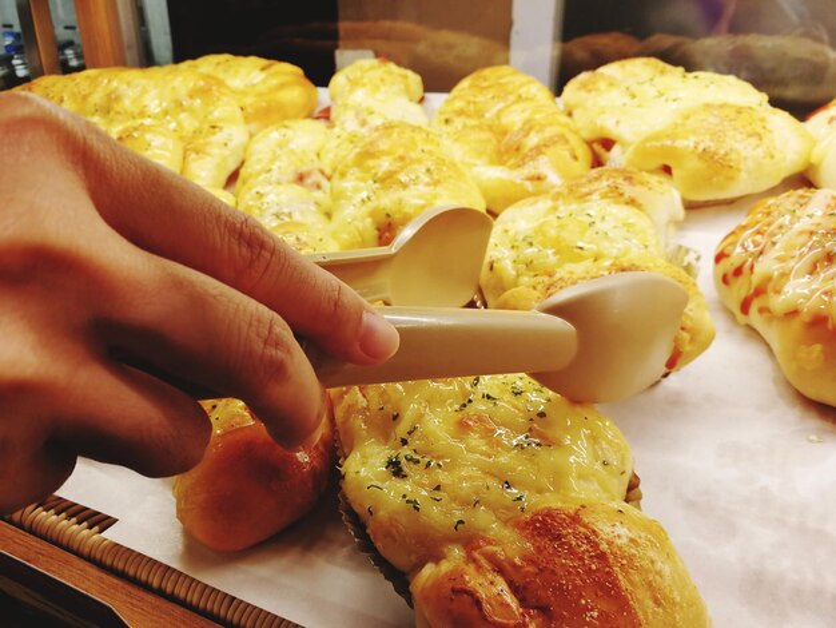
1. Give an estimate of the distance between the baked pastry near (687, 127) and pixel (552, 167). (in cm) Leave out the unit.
7.1
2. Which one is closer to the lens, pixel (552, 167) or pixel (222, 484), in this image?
pixel (222, 484)
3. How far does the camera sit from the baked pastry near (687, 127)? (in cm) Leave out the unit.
52.4
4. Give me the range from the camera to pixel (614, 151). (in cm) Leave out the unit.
56.7
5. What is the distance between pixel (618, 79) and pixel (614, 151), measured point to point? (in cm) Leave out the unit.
8.3
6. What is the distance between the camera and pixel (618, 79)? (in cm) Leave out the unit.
63.0
